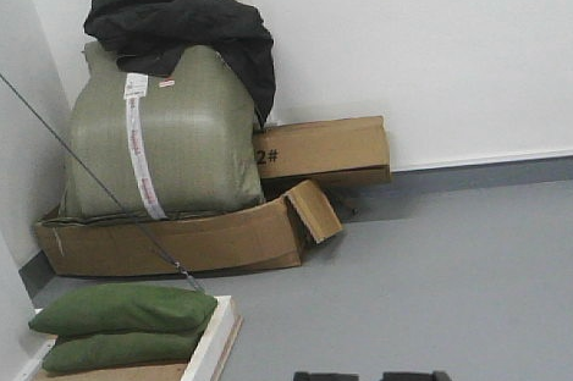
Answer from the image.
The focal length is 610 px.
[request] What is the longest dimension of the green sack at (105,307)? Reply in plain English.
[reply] 0.46 metres.
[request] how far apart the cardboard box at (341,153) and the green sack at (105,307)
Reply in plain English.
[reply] roughly 0.95 metres
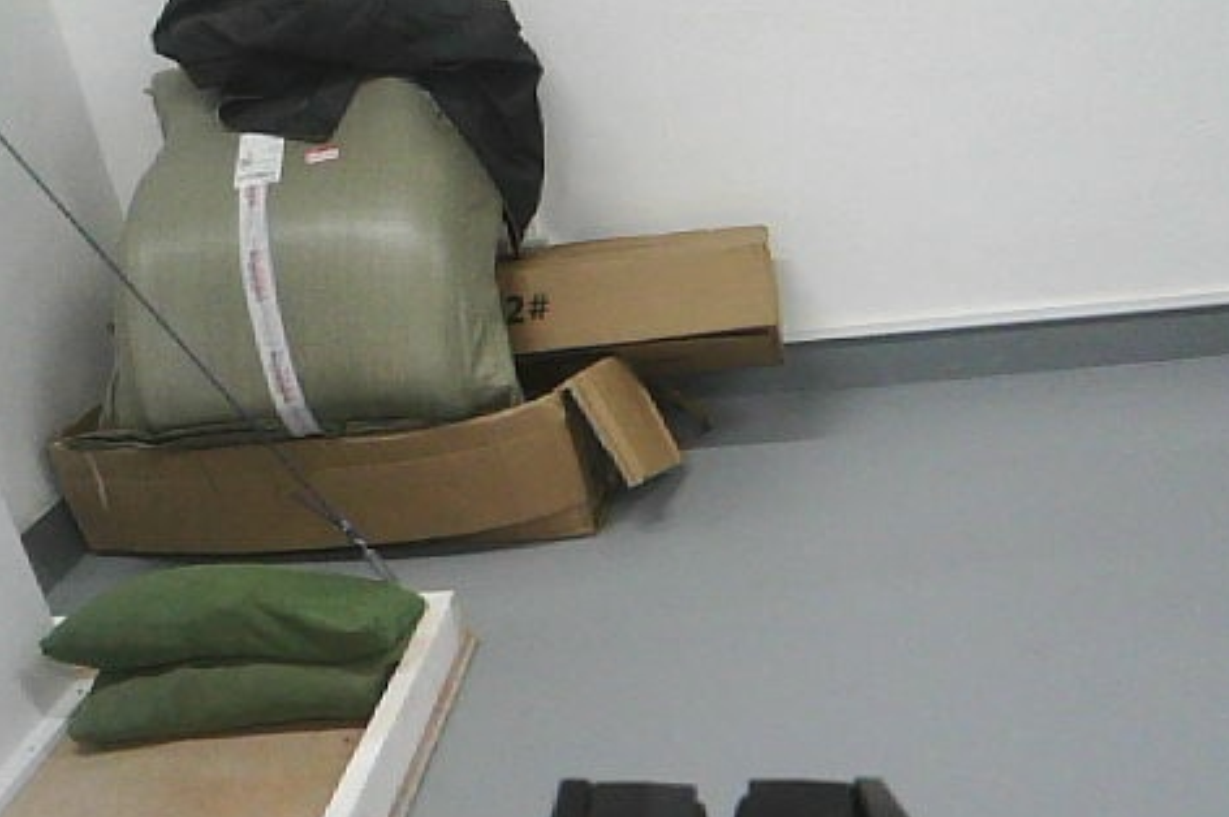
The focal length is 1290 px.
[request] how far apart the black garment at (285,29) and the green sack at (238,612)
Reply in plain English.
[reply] roughly 0.96 metres
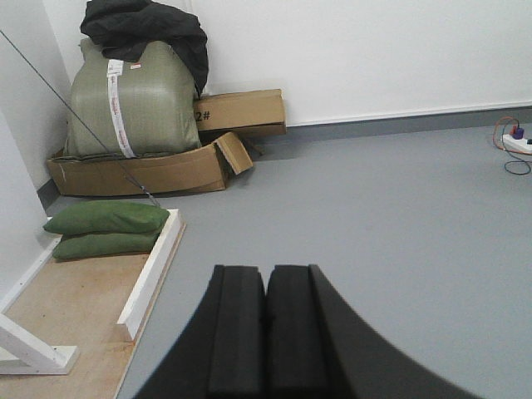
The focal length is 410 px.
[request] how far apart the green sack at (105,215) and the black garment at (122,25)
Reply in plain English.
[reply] roughly 0.95 metres
